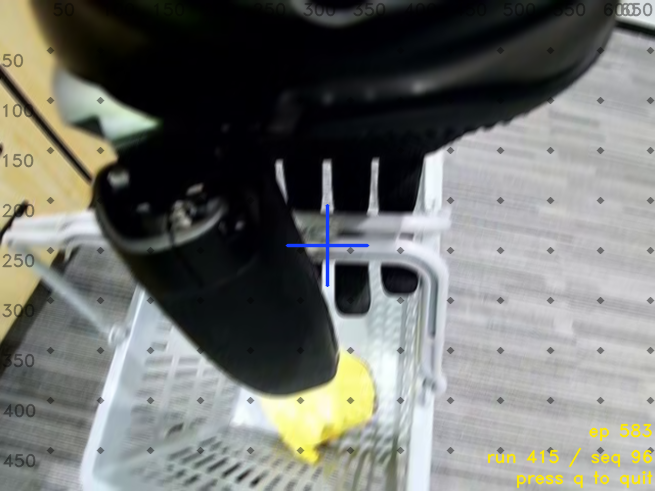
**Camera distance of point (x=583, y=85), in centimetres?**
Approximately 116.3 centimetres.

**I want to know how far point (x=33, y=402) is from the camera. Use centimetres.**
Approximately 54.5 centimetres.

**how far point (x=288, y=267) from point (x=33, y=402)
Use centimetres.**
Approximately 75.3 centimetres.

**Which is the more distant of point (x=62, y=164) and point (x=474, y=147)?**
Point (x=474, y=147).

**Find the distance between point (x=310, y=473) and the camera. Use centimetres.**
Approximately 31.7 centimetres.

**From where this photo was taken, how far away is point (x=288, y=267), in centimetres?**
Approximately 6.8 centimetres.

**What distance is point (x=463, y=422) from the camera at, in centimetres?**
Approximately 57.3 centimetres.

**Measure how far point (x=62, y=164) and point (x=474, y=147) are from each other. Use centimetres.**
Approximately 103.4 centimetres.

